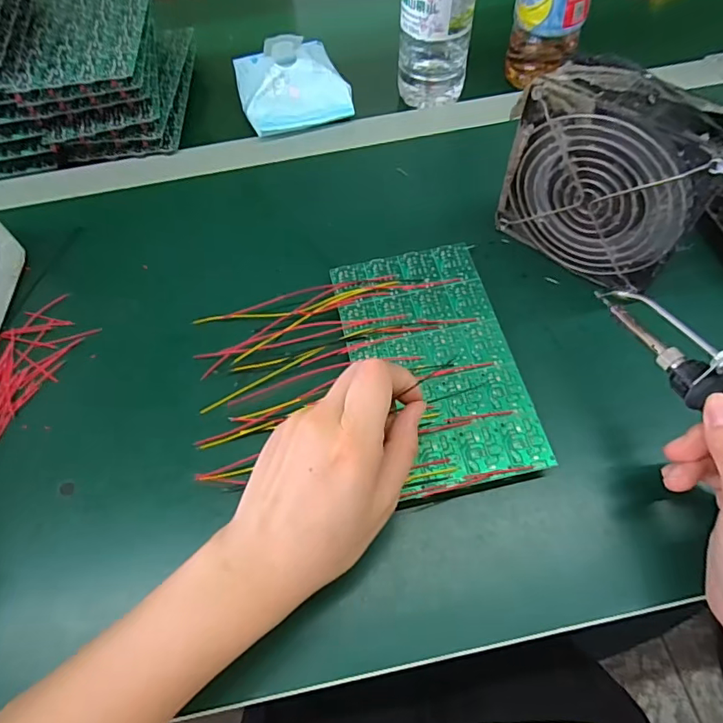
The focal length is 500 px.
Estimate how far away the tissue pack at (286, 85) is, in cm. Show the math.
Endpoints: (243, 110), (351, 86)
Physical size ≈ 10.3 cm
Size in pixels = √((351 − 243)² + (110 − 86)²) = 111 px
Depth = focal length × physical size ÷ size in pixels = 500 × 10.3 ÷ 111 = 46.4 cm
